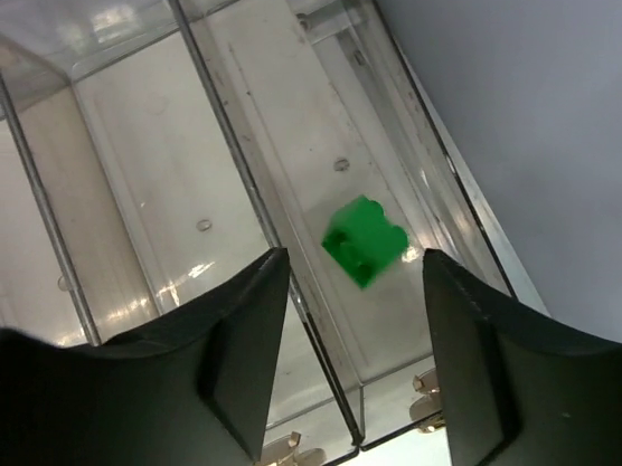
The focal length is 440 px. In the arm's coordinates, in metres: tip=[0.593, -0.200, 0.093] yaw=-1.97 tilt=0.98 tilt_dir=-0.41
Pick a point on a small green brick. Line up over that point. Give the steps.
Small green brick: at (361, 239)
Going straight down, the gripper lands at: (352, 255)
Gap right in the picture ≈ 0.005 m
Gap up in the picture ≈ 0.009 m
Picture right, in the arm's axes = (cos(yaw), sin(yaw)) = (cos(-1.97), sin(-1.97)) = (-0.389, -0.921)
Picture up, in the arm's axes = (-sin(yaw), cos(yaw)) = (0.921, -0.389)
Move = gap right × picture right + gap up × picture up = 0.005 × (-0.389, -0.921) + 0.009 × (0.921, -0.389) = (0.006, -0.008) m
Goal = tip + move = (0.593, -0.200) + (0.006, -0.008) = (0.599, -0.208) m
Length of the move = √(0.006² + (-0.008)²) = 0.010 m
Already lined up (within 0.02 m)? 0.010 < 0.02, so yes
